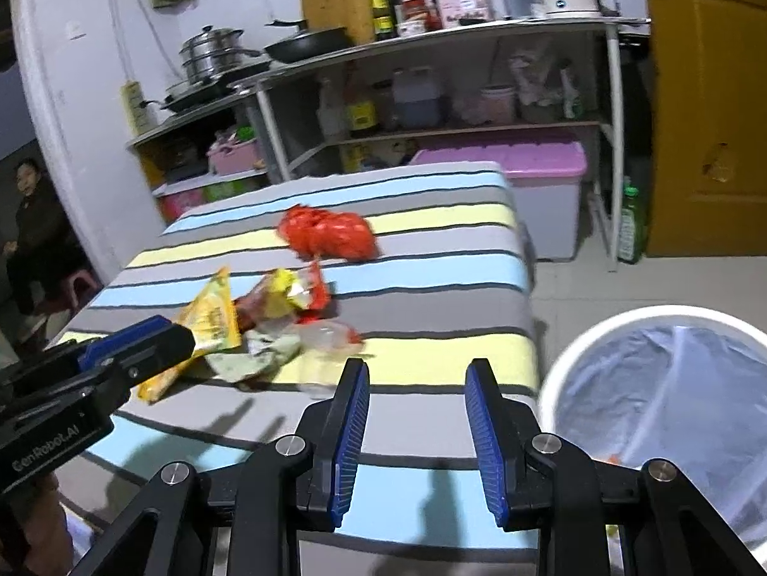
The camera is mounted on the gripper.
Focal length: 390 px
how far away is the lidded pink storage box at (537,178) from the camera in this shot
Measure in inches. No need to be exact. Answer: Its depth is about 40 inches.
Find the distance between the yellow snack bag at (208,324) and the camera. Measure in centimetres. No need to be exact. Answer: Estimated at 28 centimetres.
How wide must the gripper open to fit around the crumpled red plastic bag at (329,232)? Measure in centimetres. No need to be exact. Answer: Just about 5 centimetres.
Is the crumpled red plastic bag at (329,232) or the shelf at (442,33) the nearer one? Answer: The crumpled red plastic bag is nearer.
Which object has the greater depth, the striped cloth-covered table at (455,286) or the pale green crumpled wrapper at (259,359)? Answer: The more distant is the striped cloth-covered table.
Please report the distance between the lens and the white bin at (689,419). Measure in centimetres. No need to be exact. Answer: Depth: 30 centimetres.
